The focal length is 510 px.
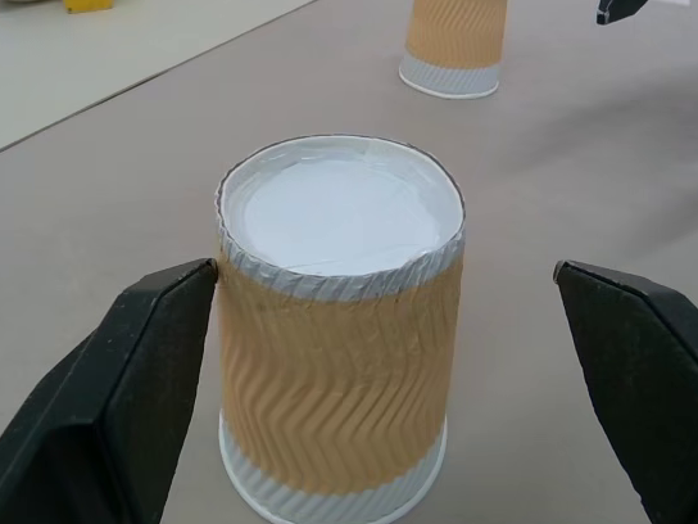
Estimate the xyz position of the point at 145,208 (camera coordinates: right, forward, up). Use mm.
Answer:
(-94, 233, 25)

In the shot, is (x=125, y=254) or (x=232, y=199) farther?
(x=125, y=254)

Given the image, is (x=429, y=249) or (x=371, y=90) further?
(x=371, y=90)

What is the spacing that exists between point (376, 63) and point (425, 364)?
0.31m

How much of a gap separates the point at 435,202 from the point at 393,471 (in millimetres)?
67

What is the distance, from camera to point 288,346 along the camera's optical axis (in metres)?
0.10

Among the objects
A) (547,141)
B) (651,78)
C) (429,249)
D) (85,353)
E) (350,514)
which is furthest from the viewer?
(651,78)

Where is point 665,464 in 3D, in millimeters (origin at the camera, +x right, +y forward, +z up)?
(43, 69, -28)

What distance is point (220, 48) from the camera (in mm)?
383

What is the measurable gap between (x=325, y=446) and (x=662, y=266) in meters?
0.17

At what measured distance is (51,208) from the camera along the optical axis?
23.0 centimetres

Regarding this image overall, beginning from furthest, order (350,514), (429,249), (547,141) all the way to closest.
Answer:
(547,141)
(350,514)
(429,249)

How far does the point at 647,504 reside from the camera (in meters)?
0.07

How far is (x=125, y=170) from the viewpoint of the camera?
255 mm

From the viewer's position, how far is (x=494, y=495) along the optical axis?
140 millimetres

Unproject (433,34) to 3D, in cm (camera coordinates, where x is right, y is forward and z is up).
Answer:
(5.3, 31.2, 14.3)

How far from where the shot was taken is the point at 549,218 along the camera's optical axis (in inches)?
9.29

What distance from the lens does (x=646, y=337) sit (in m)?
0.07

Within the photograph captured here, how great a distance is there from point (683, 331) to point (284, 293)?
6.2 cm

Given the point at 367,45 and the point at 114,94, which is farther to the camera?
the point at 367,45

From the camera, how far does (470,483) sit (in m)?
0.14

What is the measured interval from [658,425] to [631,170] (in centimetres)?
23.7

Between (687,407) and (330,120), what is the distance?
0.862 feet
